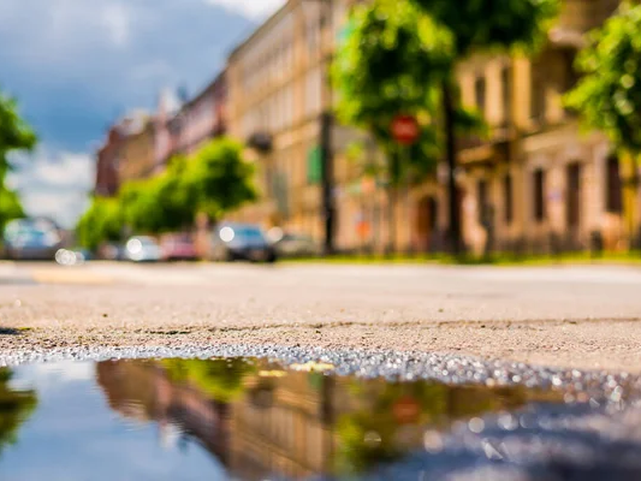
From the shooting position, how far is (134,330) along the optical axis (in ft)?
27.9

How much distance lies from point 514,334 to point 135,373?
10.5 ft

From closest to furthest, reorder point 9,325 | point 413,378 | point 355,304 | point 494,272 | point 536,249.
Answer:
1. point 413,378
2. point 9,325
3. point 355,304
4. point 494,272
5. point 536,249

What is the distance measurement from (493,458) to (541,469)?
0.71ft

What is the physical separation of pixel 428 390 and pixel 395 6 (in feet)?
103

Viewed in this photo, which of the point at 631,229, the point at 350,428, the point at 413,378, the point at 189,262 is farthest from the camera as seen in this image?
the point at 189,262

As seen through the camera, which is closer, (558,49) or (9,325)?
(9,325)

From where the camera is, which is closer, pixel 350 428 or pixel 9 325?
pixel 350 428

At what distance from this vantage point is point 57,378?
5448 millimetres

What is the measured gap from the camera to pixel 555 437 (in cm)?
363

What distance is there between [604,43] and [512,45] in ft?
16.0

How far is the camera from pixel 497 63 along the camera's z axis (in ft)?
143

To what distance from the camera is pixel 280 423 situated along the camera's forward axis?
3995mm

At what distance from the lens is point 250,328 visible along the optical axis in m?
8.55

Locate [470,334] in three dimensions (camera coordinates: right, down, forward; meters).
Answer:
(1.09, 0.68, 7.81)

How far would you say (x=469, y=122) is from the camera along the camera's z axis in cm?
3813

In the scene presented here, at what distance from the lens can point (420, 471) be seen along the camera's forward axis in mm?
3141

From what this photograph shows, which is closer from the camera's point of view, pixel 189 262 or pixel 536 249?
pixel 536 249

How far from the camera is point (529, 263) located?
93.8 feet

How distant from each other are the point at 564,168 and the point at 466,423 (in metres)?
34.8

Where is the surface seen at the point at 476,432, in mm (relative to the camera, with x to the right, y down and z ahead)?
(542, 665, 3751)

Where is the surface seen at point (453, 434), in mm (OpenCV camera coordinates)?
(460, 669, 3728)

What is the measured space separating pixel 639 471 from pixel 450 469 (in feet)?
1.76
